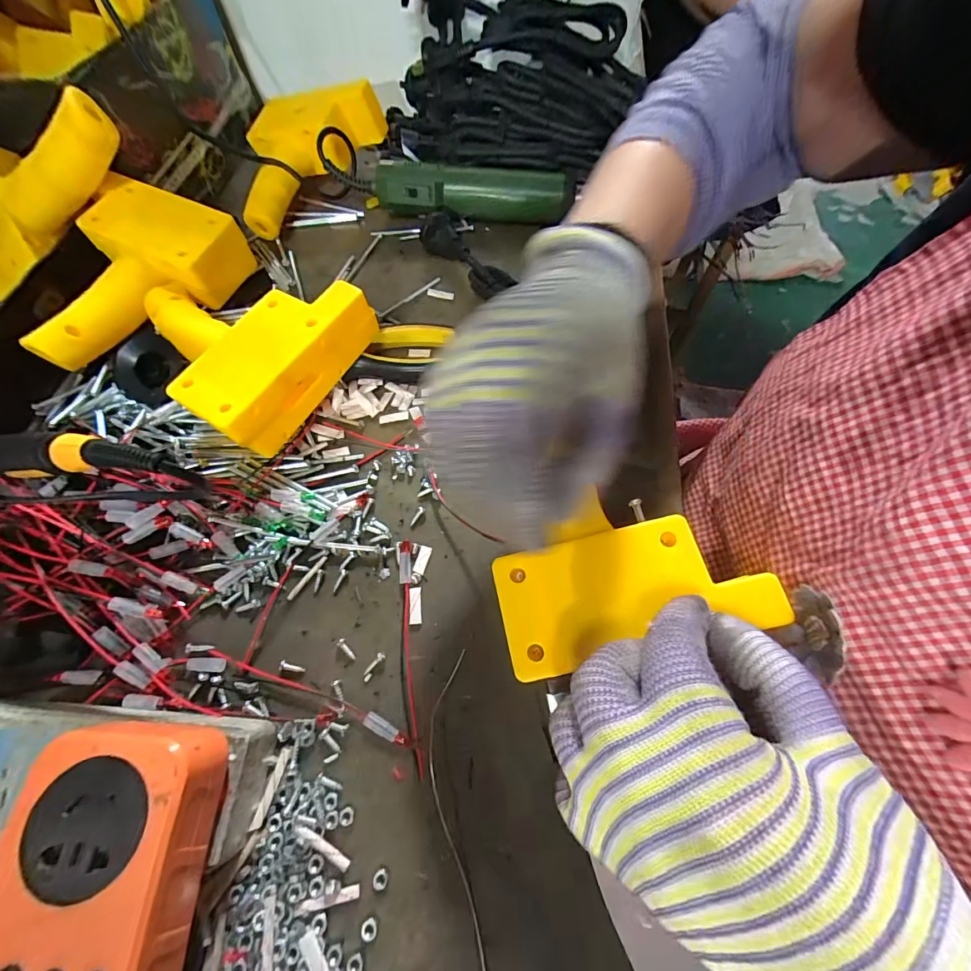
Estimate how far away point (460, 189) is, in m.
0.37
